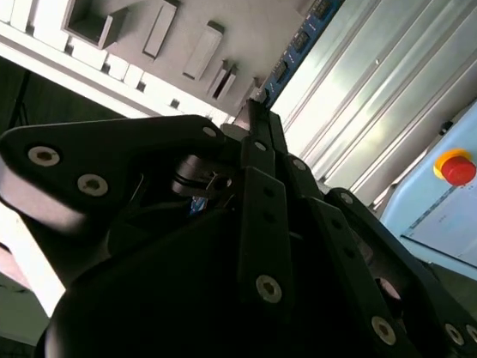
Between the grey holder near (x=84, y=25) and the button near (x=457, y=169), the distance is 0.381 m.
The width across the button near (x=457, y=169) works out to 0.029 m.
